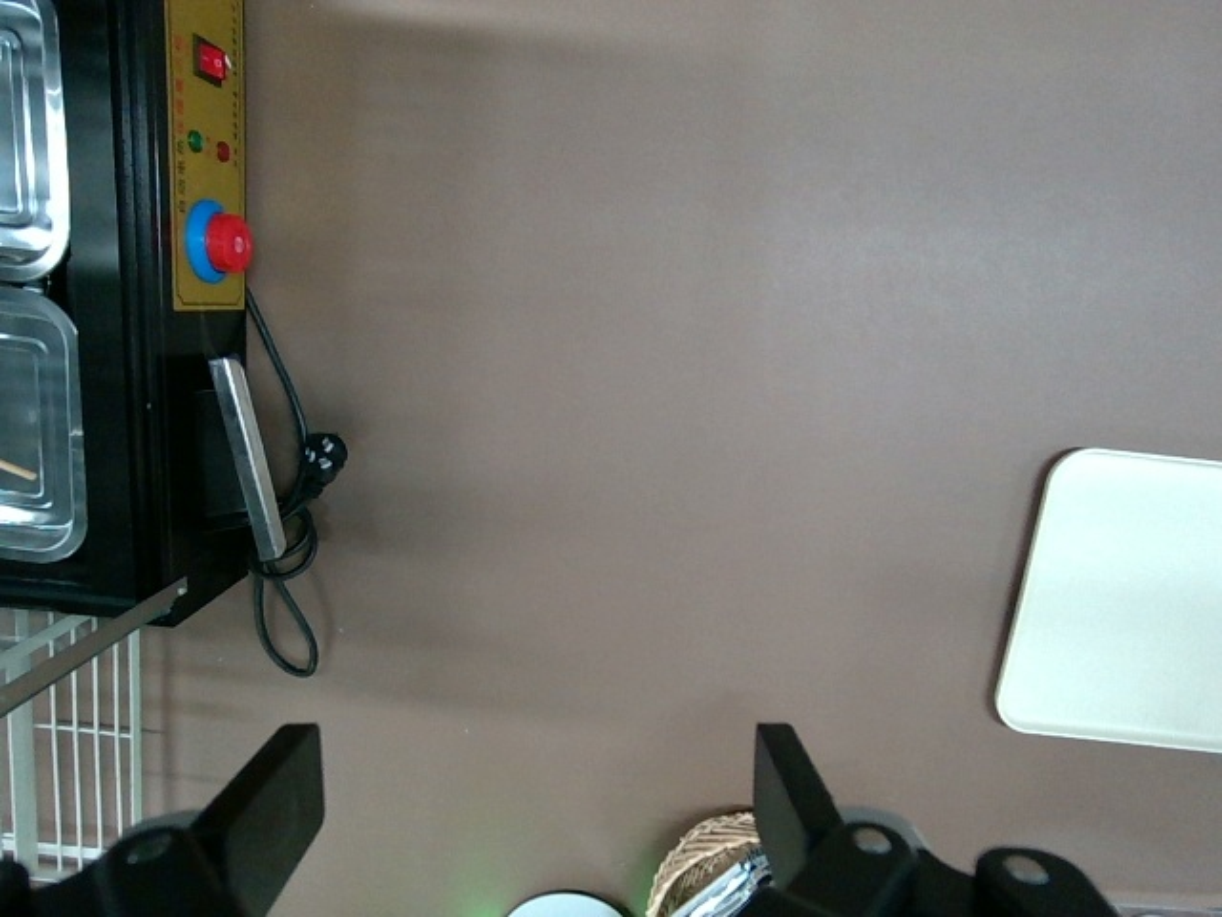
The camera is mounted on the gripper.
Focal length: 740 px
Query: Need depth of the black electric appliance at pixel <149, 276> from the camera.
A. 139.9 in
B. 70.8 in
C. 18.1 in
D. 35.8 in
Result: C. 18.1 in
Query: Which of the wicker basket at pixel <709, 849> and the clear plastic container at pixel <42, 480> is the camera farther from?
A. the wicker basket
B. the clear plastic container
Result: A. the wicker basket
